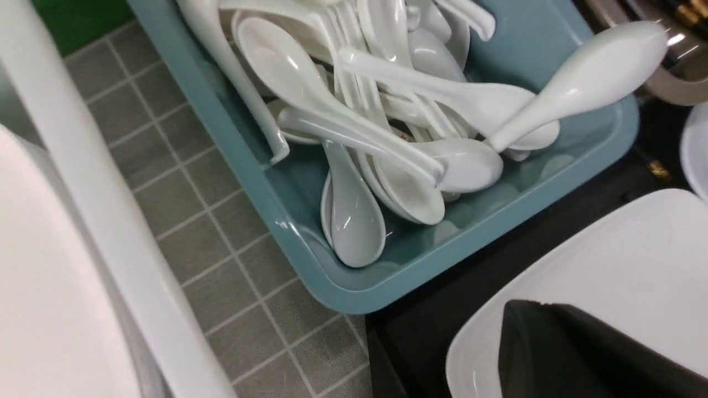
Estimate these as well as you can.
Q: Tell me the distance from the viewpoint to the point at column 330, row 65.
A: Roughly 35.1 centimeters.
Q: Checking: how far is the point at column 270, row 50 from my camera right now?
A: Roughly 32.2 centimeters.
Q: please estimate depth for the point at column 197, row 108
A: Roughly 28.7 centimeters.
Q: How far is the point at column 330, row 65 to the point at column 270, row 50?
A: Roughly 4.7 centimeters.
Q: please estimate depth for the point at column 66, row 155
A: Roughly 22.2 centimeters.
